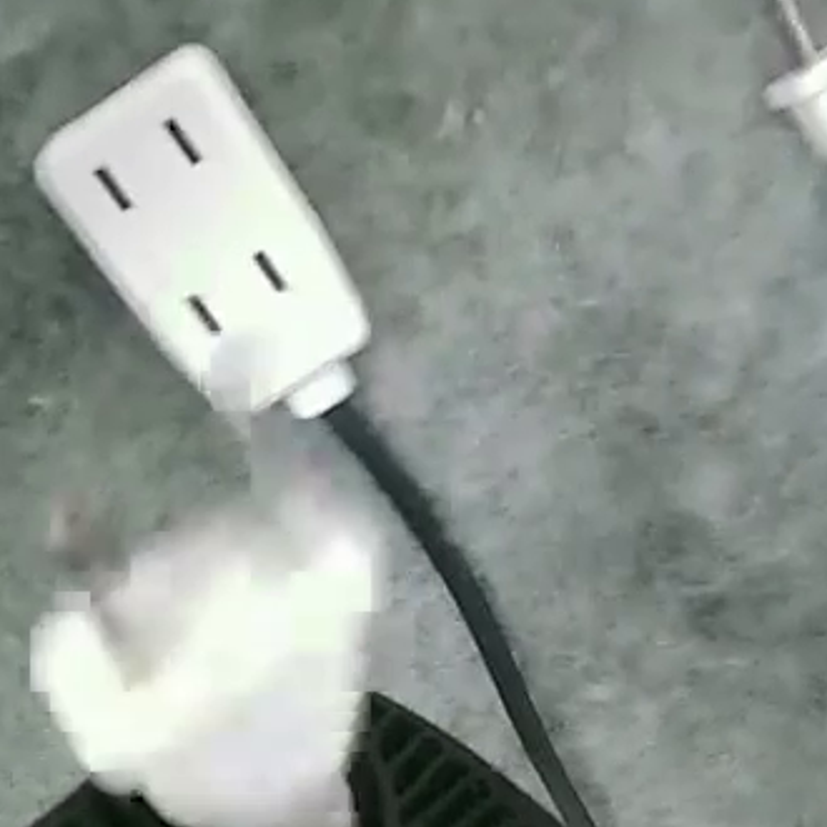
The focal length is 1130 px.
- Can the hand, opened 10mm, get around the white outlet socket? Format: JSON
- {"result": false}
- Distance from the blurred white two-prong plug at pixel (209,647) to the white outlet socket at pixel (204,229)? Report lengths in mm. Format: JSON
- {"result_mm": 78}
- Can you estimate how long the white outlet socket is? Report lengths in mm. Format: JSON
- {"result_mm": 56}
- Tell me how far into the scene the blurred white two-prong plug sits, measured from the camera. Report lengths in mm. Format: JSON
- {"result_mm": 105}
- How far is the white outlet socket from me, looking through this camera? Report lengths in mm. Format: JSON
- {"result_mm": 160}
